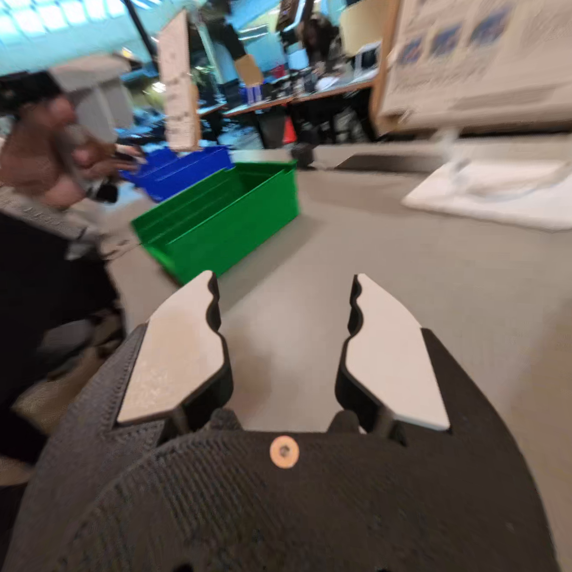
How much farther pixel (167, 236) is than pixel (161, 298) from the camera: 87 millimeters.
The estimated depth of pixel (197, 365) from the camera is 73 millimeters.
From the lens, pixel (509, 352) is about 213 millimeters away.
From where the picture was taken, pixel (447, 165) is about 478 millimeters away.
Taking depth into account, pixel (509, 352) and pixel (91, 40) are 7201 millimeters apart.
